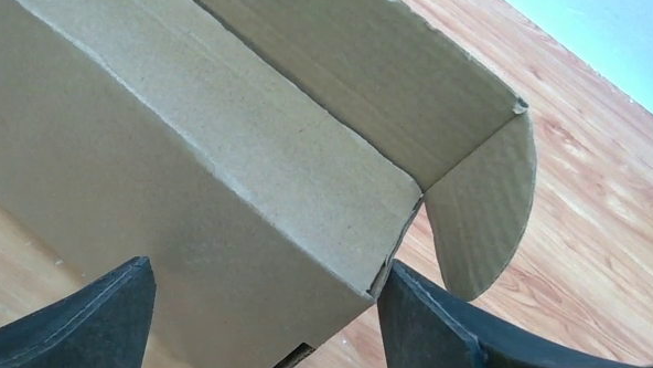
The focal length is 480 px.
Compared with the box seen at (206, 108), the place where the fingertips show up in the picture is lower.
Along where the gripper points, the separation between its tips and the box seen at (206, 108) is 25 mm.
